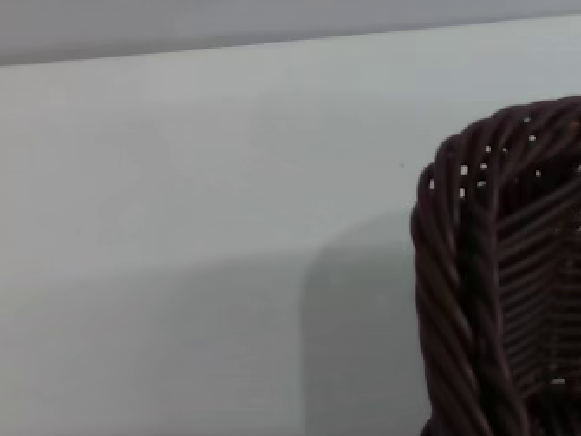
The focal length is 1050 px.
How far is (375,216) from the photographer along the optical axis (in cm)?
42.3

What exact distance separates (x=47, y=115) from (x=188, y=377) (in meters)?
0.135

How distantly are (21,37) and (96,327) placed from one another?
5.18 inches

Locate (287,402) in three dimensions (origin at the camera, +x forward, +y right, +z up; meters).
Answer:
(0.373, -0.001, -0.065)

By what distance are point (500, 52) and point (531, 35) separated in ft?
0.056

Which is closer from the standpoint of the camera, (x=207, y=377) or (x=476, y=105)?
(x=207, y=377)

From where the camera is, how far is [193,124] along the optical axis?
0.445 m

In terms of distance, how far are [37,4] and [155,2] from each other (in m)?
0.047

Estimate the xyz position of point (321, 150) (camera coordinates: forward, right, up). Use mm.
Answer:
(441, 13, 28)

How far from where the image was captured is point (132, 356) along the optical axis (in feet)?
1.243

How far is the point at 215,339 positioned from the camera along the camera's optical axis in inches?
15.16

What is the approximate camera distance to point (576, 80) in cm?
46.1

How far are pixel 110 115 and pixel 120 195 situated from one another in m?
0.042

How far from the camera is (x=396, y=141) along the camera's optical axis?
0.446 meters

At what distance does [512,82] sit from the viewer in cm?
46.1

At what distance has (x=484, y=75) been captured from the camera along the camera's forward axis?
0.465m

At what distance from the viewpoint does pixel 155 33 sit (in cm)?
45.0

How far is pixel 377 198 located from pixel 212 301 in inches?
3.25

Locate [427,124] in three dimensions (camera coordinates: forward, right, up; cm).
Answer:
(45.2, 5.9, 4.0)

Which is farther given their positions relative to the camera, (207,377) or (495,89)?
(495,89)
